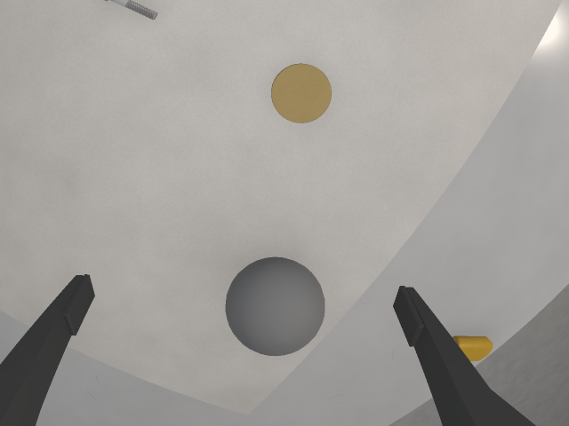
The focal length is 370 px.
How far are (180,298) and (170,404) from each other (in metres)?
0.08

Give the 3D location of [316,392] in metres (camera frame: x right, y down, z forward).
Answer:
(0.019, 0.102, 0.195)

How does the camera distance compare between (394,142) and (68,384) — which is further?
(68,384)

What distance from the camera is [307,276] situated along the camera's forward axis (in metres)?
0.13

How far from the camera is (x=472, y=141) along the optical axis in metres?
0.14

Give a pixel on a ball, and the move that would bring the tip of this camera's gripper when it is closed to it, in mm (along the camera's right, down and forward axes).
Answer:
(275,306), offset (9, 7, 12)

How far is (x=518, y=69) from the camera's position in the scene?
0.410ft

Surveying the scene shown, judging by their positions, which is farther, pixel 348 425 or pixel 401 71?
pixel 348 425

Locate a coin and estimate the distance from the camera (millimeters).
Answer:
(300, 93), 122 millimeters

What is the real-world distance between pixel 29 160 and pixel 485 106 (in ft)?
0.60

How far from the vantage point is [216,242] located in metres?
0.14

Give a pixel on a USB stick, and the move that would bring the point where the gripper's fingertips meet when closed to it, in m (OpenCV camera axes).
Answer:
[474,346], offset (0.118, 0.050, 0.072)

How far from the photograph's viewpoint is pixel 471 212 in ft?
0.50

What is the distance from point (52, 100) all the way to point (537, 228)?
0.23 meters

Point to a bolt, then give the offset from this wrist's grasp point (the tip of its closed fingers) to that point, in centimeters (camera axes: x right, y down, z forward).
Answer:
[137,8], offset (-3.5, -9.1, -0.6)

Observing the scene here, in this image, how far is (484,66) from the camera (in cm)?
12.4

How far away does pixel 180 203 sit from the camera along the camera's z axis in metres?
0.14

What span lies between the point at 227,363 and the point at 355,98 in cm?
13.8

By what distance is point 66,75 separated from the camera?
11.1 centimetres

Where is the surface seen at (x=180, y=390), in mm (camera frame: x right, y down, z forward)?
(-56, 99, 184)

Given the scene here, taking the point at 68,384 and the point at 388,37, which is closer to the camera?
the point at 388,37
